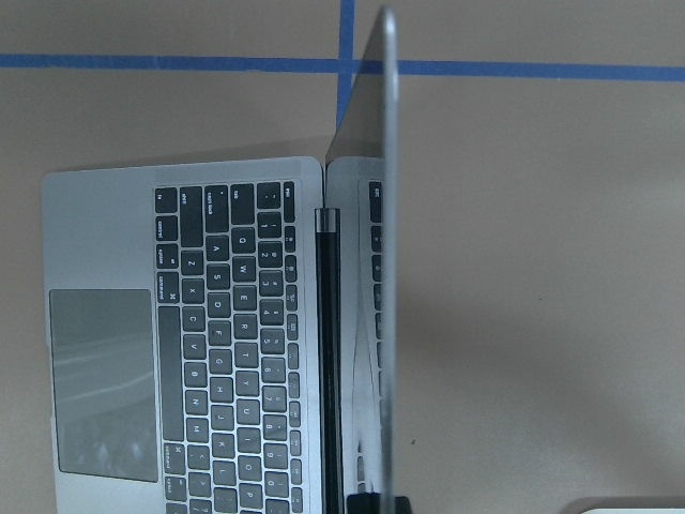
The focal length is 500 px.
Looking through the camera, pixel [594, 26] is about 343mm away.
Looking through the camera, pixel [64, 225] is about 366mm away.
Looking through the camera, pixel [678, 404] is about 349mm away.
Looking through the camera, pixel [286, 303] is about 354mm away.
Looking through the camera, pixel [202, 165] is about 360mm away.
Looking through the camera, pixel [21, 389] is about 376mm away.
